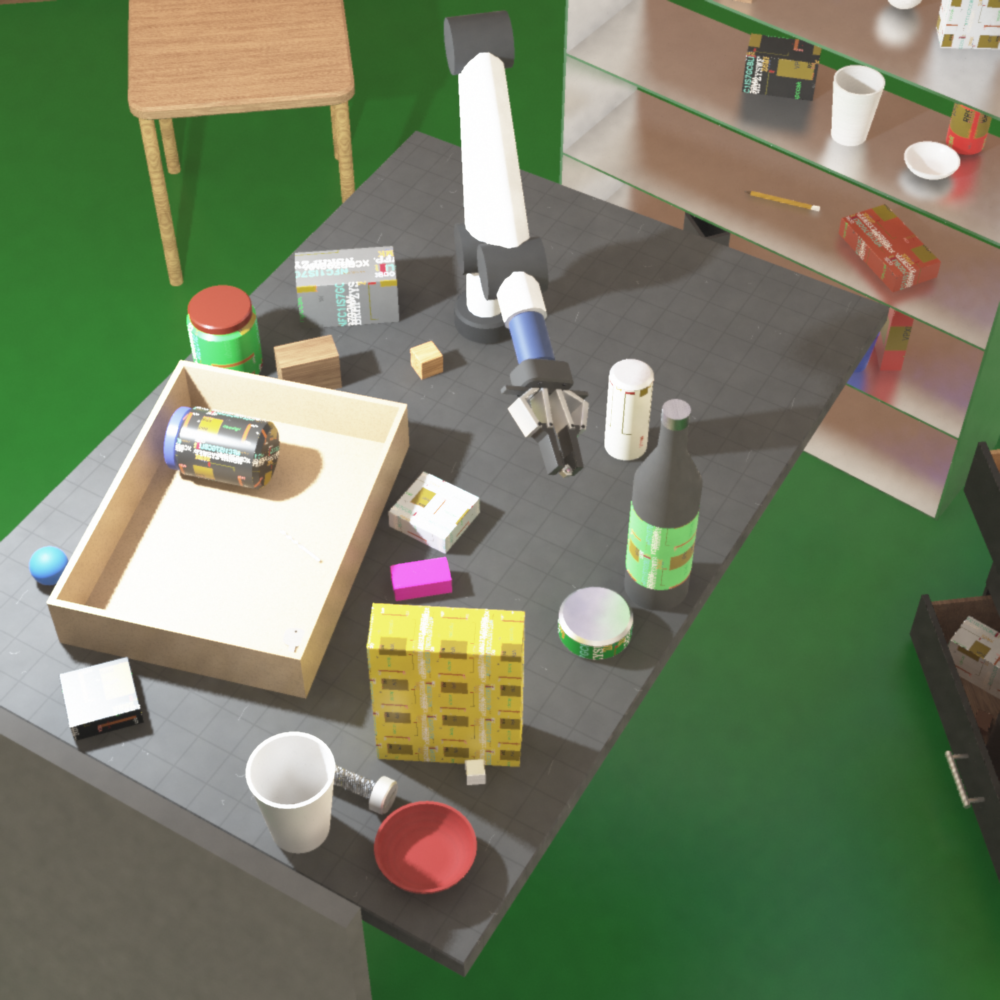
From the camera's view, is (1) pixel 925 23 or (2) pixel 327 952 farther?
(1) pixel 925 23

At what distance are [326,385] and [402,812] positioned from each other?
65.5 cm

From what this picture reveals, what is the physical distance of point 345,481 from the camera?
214.2 centimetres

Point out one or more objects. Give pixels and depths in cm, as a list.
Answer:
- can [628, 409]: 209.5 cm
- bottle [664, 516]: 188.6 cm

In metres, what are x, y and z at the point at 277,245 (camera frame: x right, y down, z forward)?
(-0.485, -0.555, 3.750)

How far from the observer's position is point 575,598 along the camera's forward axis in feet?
6.505

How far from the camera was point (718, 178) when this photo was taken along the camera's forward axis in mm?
3201

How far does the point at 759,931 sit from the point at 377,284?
1.190 m

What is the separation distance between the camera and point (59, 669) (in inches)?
77.11

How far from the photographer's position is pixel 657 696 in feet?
9.773

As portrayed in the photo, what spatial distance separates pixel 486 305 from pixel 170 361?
1403 mm

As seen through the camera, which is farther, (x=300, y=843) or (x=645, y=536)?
(x=645, y=536)

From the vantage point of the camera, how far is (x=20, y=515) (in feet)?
10.644

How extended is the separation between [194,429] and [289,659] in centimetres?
35.9

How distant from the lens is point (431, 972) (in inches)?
104.10

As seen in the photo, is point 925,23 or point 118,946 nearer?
point 118,946

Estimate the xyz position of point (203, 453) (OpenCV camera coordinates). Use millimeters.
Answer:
(-359, -56, 2083)

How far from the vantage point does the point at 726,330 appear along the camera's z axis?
7.630ft
